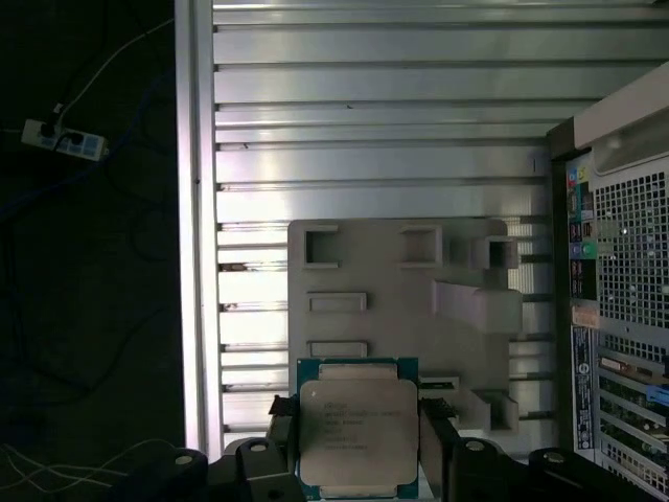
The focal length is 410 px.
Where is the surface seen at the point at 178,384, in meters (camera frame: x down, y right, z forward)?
(0.380, -0.463, 1.219)

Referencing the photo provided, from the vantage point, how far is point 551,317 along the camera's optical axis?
0.41m

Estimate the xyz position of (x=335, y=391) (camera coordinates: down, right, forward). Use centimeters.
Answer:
(4.7, 0.0, 14.3)

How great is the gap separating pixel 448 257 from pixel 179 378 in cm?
105.6

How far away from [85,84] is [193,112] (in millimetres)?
1072

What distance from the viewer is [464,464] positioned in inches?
4.01

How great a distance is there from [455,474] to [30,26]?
1634 millimetres

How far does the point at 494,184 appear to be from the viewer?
1.370ft

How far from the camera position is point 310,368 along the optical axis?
145mm

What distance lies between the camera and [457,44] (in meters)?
0.42

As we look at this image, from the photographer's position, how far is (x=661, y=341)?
0.962ft

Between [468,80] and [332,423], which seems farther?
[468,80]

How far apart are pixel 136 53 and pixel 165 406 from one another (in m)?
1.05

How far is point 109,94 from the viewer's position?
1.22 metres

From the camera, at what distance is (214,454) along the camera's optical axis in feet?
1.31

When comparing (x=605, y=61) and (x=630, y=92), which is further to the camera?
(x=605, y=61)

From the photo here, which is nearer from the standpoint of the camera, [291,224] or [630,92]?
[630,92]

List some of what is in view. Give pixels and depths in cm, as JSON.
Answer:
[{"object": "grey fixture plate", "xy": [397, 303], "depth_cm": 40.5}, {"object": "ribbed metal table", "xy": [366, 105], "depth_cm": 41.4}, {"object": "power strip", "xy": [65, 142], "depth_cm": 118.9}, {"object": "cpu", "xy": [359, 424], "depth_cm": 14.2}, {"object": "computer case", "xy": [622, 314], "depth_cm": 33.2}]
